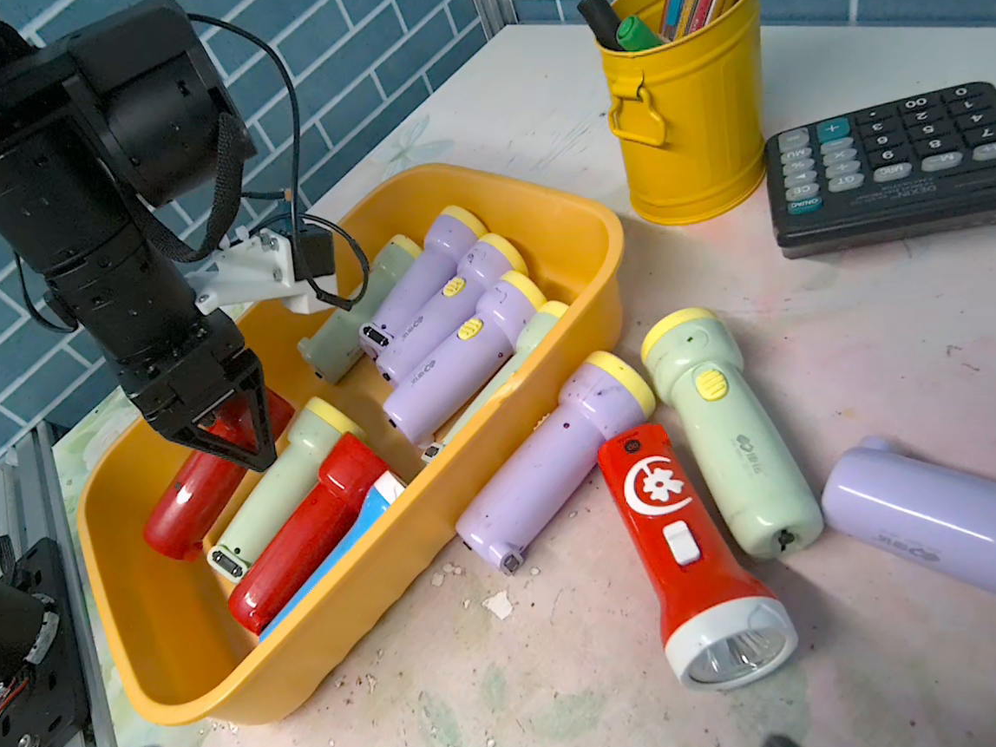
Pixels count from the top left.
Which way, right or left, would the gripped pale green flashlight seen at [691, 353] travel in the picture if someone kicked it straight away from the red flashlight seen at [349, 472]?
Right.
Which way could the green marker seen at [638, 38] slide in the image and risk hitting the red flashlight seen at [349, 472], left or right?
Left.
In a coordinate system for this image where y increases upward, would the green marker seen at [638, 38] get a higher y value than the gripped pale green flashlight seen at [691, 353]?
Yes.
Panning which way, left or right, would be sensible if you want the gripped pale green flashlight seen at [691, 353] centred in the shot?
Right.
